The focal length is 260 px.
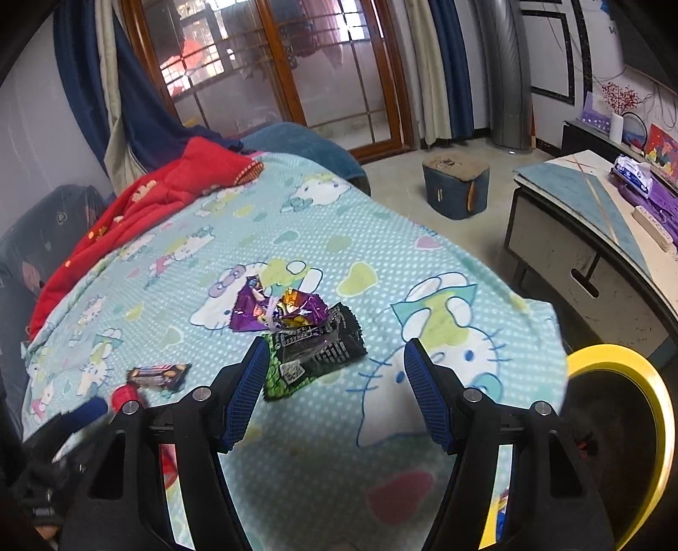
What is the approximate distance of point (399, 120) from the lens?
176.5 centimetres

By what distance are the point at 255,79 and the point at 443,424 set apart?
6.239 ft

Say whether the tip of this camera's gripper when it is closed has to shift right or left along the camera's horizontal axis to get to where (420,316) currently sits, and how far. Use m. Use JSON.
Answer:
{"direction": "right", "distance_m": 0.057}

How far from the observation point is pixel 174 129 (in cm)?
108.7

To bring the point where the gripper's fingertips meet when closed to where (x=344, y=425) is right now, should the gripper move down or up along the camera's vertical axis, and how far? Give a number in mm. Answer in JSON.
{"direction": "down", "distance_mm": 48}

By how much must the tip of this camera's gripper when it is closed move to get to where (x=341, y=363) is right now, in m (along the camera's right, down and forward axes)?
(0.002, 0.017, 0.028)

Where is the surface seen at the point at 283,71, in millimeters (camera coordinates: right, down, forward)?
(-345, -1334, 1265)

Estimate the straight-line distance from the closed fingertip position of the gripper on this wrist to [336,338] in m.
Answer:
0.03

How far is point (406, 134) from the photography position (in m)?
1.83

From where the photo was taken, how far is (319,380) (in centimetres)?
16.1

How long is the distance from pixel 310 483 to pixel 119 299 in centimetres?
37.6

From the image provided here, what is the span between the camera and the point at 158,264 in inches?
12.91

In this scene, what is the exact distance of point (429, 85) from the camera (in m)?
1.36

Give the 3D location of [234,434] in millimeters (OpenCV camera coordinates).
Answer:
(-32, 50, 67)

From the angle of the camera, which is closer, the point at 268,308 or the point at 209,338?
the point at 268,308

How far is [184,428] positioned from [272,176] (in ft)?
1.45

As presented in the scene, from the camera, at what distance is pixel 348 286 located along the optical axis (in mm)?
212

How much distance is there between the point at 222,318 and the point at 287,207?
17.9cm

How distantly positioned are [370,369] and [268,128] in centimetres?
149.1

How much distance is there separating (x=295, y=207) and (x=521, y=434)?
0.33 m

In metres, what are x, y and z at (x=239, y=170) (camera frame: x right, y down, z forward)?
(-0.182, -0.201, 0.432)

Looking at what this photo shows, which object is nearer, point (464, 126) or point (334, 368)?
point (334, 368)

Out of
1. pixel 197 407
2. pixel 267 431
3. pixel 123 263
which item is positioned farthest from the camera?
pixel 123 263

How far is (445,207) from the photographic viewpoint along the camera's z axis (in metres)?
1.12

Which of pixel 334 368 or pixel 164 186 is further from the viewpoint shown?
pixel 164 186

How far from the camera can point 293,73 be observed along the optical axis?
134.1 cm

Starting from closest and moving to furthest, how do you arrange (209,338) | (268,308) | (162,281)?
(268,308), (209,338), (162,281)
